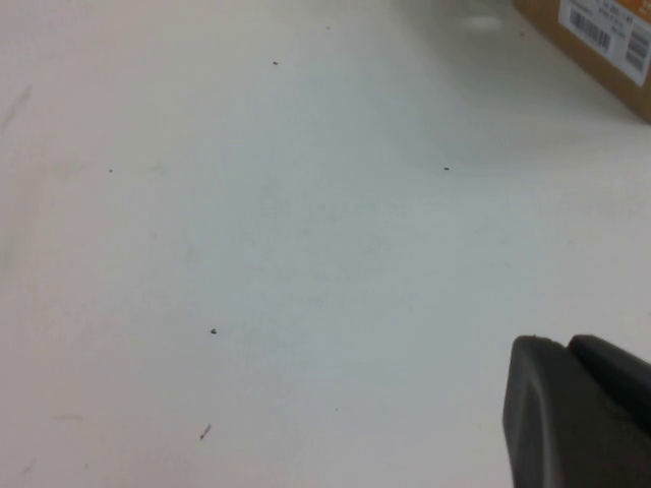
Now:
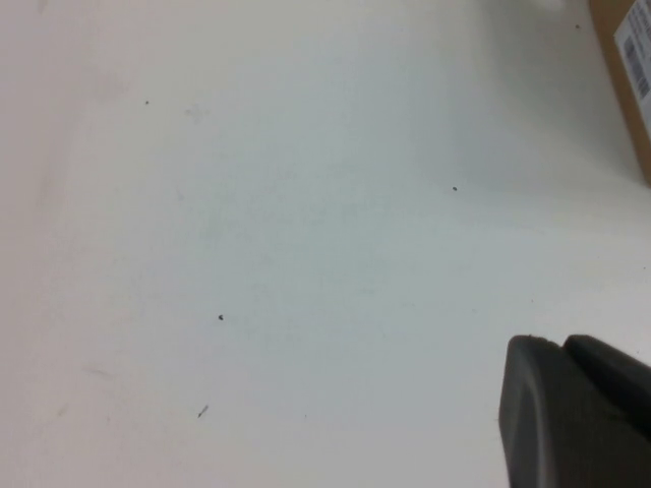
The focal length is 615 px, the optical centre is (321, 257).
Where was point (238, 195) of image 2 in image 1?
[214, 222]
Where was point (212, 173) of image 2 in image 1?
[183, 210]
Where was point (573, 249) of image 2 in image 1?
[593, 187]
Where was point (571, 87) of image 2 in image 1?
[533, 70]
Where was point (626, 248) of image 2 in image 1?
out of view
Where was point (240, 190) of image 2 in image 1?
[216, 217]
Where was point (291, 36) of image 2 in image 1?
[246, 95]
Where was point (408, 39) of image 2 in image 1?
[360, 73]
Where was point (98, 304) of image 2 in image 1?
[67, 350]
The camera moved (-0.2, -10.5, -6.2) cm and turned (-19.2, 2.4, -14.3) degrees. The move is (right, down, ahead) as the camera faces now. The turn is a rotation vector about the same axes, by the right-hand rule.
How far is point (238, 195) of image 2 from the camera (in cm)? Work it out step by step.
Match in image 1: (214, 222)
Lens distortion: small
Corrected for the turn = (214, 222) rotated by (19.2, -2.4, 14.3) degrees = (217, -29)
Parallax in y = -29 - 195 = -224 px
Pixels from centre = -29 - 257 = -286 px
Depth = (focal length × move down - pixels from centre × move ahead) / parallax = (615 × (-10.5) - (-286) × (-6.2)) / (-224) = (-6457.5 - 1773.2) / (-224) = -8230.7 / (-224) = 36.7 cm
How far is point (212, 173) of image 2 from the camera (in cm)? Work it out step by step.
Match in image 1: (183, 210)
Lens distortion: small
Corrected for the turn = (183, 210) rotated by (19.2, -2.4, 14.3) degrees = (186, -52)
Parallax in y = -52 - 173 = -225 px
Pixels from centre = -52 - 257 = -309 px
Depth = (focal length × move down - pixels from centre × move ahead) / parallax = (615 × (-10.5) - (-309) × (-6.2)) / (-225) = (-6457.5 - 1915.8) / (-225) = -8373.3 / (-225) = 37.2 cm
